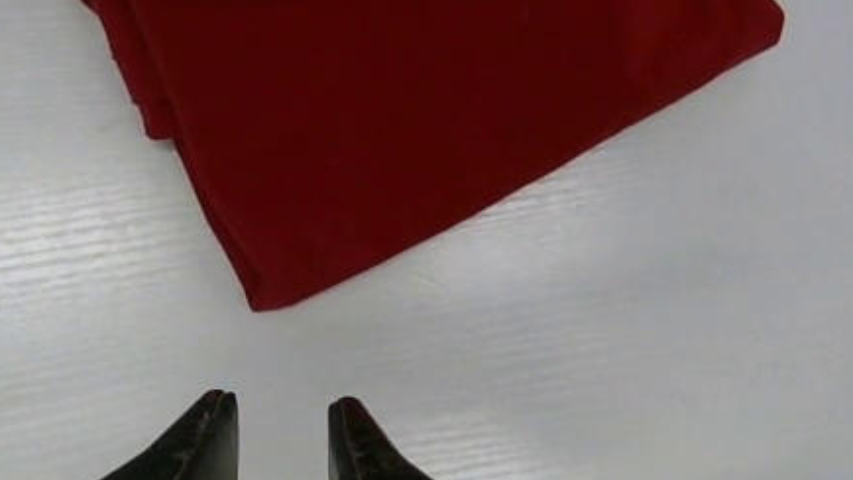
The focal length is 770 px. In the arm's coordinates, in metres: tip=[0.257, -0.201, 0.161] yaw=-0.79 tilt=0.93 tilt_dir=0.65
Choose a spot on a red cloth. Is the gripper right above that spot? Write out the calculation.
Red cloth: pixel (372, 34)
Going straight down, the gripper lands at: (238, 378)
Gap right in the image: about 0.048 m
Gap up in the image: about 0.127 m
Image right, in the arm's axes = (cos(yaw), sin(yaw)) = (cos(-0.79), sin(-0.79)) = (0.704, -0.710)
Image up, in the arm's axes = (-sin(yaw), cos(yaw)) = (0.710, 0.704)
Move = gap right * image right + gap up * image up = 0.048 * (0.704, -0.710) + 0.127 * (0.710, 0.704) = (0.124, 0.055) m
New position = tip + move = (0.257, -0.201) + (0.124, 0.055) = (0.381, -0.146) m
Distance to move = sqrt(0.124^2 + 0.055^2) = 0.136 m
Lined up (within 0.02 m)? 0.136 >= 0.02, so no
